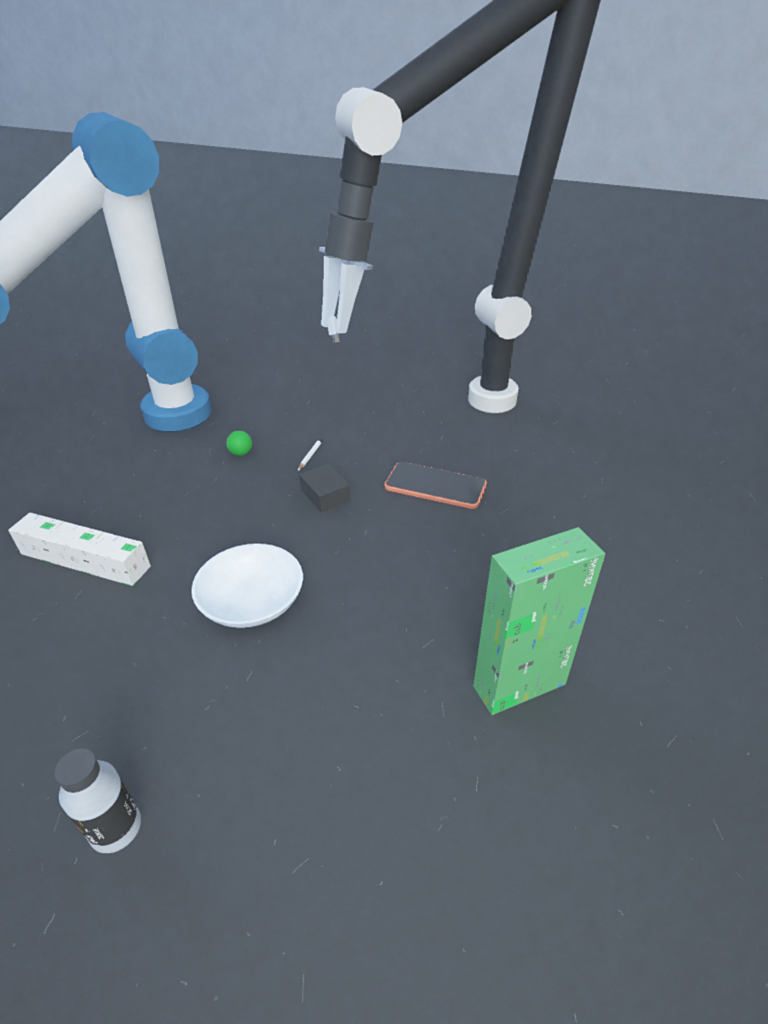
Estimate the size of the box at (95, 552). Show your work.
Real span ≈ 18.7 cm
Edge pixels: (11, 528), (148, 567)
Apparent span = √((148 − 11)² + (567 − 528)²) = 142 px
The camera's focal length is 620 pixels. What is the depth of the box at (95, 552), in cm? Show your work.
Depth = focal length × real span ÷ apparent span = 620 × 18.7 ÷ 142 = 81.6 cm
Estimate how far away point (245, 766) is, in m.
0.60
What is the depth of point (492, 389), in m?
1.08
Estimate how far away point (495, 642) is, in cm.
58.0
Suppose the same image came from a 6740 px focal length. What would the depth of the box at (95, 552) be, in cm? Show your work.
Depth = focal length × real span ÷ apparent span = 6740 × 18.7 ÷ 142 = 887.6 cm
